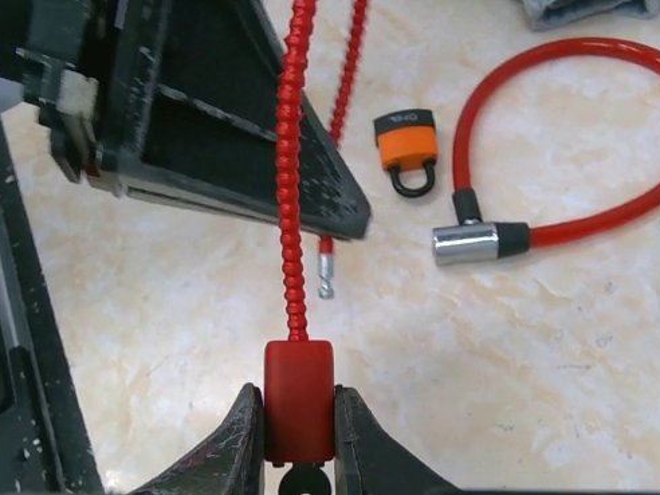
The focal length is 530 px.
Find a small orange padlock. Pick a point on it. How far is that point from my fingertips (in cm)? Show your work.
Where the fingertips would meet: at (309, 397), depth ≈ 14.9 cm
Small orange padlock: at (405, 133), depth ≈ 38.7 cm
Ahead = object depth - fingertip depth = 38.7 - 14.9 = 23.8 cm
Right of the fingertips ≈ 6.5 cm
Down from the fingertips ≈ -16.3 cm
Straight-line distance = √(ahead² + right² + down²) = √(23.8² + 6.5² + (-16.3)²) = 29.6 cm
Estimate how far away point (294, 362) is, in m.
0.137
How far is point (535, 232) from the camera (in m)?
0.336
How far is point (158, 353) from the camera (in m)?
0.363
